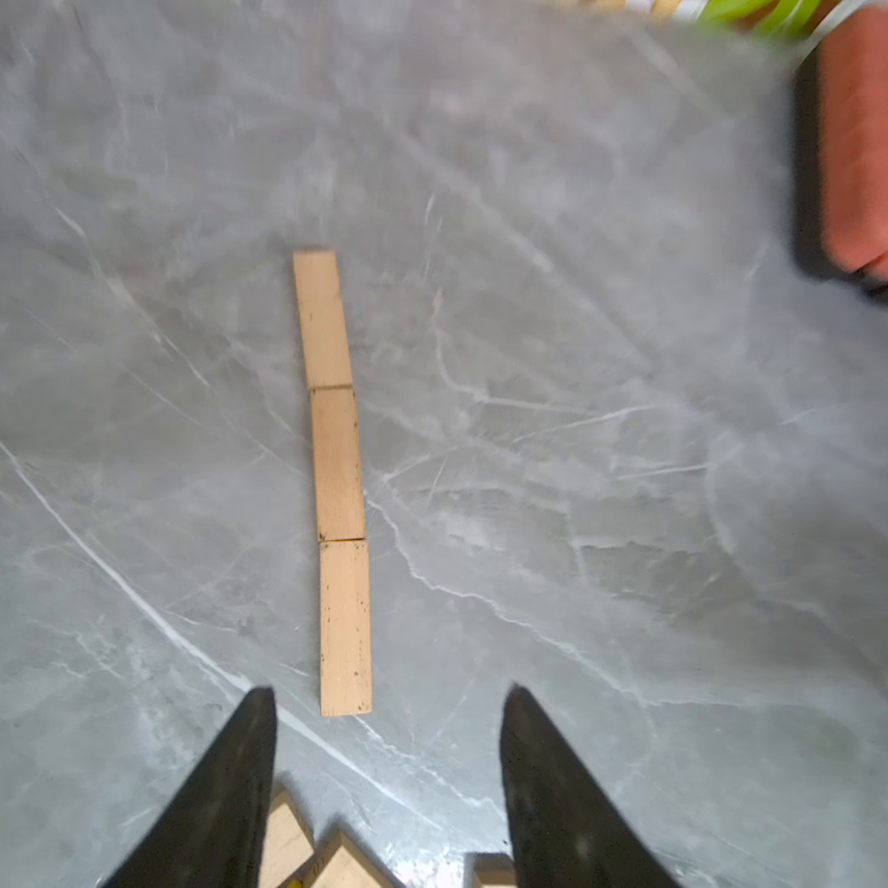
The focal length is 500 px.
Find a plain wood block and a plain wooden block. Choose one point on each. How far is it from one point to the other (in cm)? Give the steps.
Plain wood block: at (332, 402), depth ≈ 26.5 cm
Plain wooden block: at (288, 849), depth ≈ 22.0 cm
Offset across the image ≈ 18.8 cm
Depth offset = 26.5 − 22.0 = 4.5 cm
Total distance = √(offset across the image² + depth offset²) = √(18.8² + 4.5²) = 19.3 cm
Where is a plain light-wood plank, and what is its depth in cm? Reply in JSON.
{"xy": [347, 676], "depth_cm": 23.8}
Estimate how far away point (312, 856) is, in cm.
23.2
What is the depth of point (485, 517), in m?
0.281
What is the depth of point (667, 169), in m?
0.360
